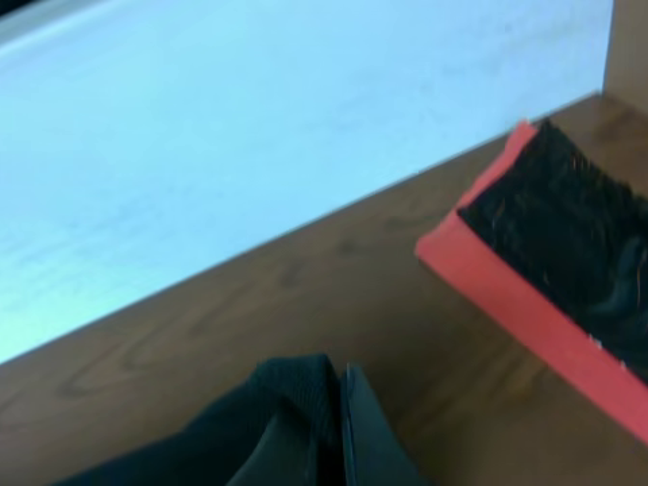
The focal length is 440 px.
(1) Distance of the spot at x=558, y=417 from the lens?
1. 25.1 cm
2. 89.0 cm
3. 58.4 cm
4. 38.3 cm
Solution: 4. 38.3 cm
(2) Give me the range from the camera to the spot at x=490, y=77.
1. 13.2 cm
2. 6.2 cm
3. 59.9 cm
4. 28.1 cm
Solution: 3. 59.9 cm
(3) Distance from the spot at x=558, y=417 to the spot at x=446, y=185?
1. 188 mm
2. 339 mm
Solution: 2. 339 mm
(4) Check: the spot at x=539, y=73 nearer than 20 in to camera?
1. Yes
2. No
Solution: 2. No
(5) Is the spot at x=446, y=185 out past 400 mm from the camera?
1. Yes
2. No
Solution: 1. Yes
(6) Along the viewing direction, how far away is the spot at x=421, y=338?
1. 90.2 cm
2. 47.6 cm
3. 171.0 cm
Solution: 2. 47.6 cm
